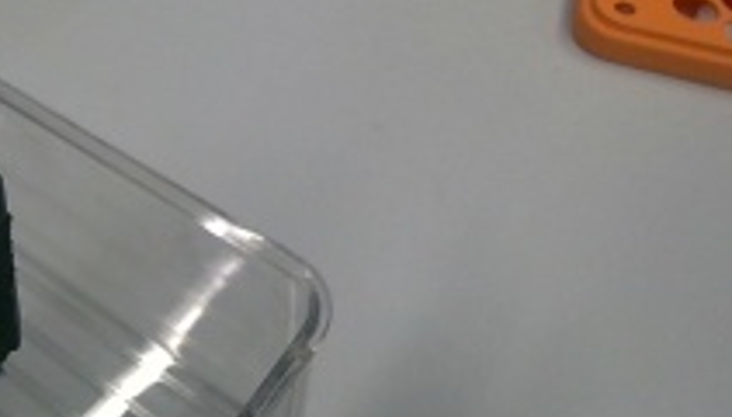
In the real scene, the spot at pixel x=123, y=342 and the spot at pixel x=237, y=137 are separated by 7.5 centimetres, point to point.
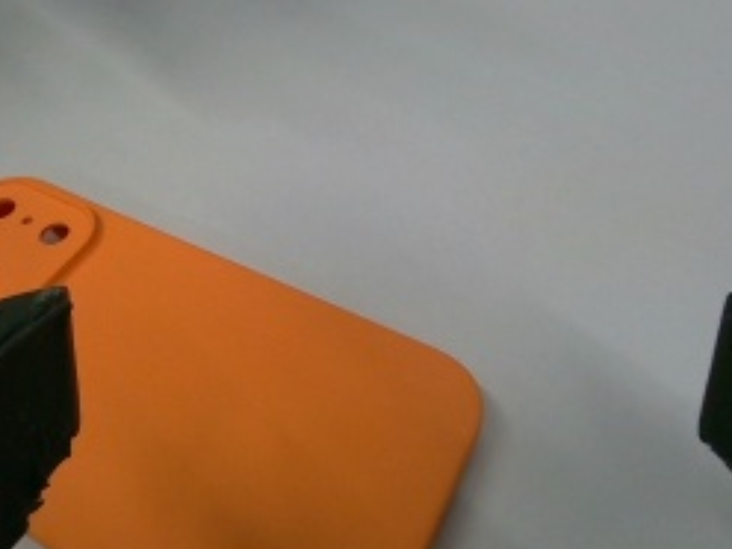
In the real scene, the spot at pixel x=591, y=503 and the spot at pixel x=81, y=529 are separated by 10.1 centimetres, point to point.
